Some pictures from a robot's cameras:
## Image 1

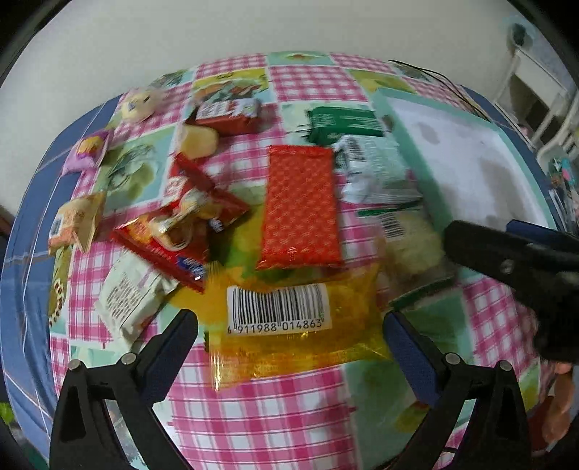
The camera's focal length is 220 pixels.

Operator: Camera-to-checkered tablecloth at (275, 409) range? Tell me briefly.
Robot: Depth: 11.4cm.
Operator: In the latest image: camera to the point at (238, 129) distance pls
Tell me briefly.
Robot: 19.6cm.
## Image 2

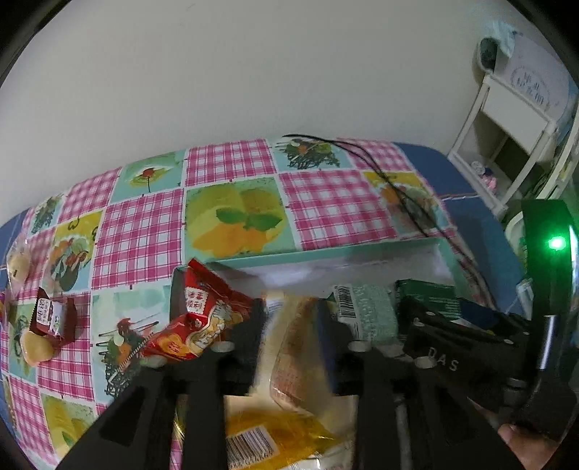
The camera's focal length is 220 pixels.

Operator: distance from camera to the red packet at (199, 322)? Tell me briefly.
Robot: I'd estimate 13.7cm.
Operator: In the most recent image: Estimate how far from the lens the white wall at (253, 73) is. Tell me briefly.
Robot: Its depth is about 25.2cm.
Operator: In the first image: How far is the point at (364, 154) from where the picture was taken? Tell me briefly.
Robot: Depth: 16.1cm.
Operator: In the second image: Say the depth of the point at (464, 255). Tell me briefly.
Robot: The point at (464, 255) sits about 24.4cm away.
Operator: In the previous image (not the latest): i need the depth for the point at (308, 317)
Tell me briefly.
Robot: That's 9.6cm.
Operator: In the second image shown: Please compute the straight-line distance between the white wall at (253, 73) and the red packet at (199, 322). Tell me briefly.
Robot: Looks like 33.3cm.
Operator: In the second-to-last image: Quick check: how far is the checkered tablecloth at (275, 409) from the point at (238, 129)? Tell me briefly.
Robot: Just about 23.9cm.
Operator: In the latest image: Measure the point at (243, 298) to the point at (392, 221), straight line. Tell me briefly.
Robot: Estimated: 20.4cm.
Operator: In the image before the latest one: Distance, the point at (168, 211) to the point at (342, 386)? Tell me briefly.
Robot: It comes to 15.4cm.
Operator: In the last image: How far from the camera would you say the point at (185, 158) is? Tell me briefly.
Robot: That's 28.5cm.
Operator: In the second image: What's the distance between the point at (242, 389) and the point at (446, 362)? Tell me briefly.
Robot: ~10.1cm
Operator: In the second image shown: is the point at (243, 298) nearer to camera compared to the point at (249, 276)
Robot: yes
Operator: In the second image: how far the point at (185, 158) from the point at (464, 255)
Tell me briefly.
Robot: The distance is about 42.9cm.
